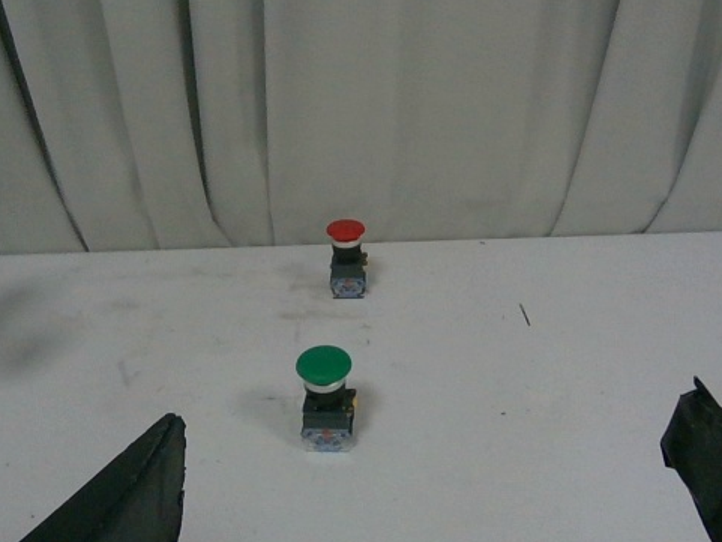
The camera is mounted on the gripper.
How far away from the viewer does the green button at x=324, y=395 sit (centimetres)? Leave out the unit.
40.0
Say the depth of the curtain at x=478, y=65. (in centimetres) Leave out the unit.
58.8
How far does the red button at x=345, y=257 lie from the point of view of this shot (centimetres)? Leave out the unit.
58.6
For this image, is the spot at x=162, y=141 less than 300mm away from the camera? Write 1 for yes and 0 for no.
0
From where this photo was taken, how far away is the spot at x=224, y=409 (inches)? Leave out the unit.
18.6
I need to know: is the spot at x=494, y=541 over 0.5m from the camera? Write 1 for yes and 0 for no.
0
